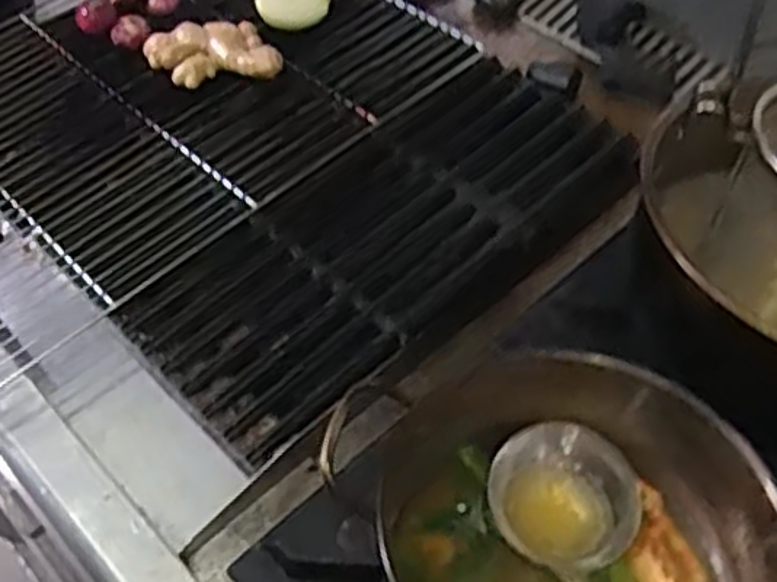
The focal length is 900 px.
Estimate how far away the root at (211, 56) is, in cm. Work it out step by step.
Endpoints: (147, 63), (274, 47)
True size ≈ 12.6 cm
Size in the image = √((274 − 147)² + (63 − 47)²) = 128 px
Distance = focal length × true size ÷ size in the image = 900 × 12.6 ÷ 128 = 88.6 cm
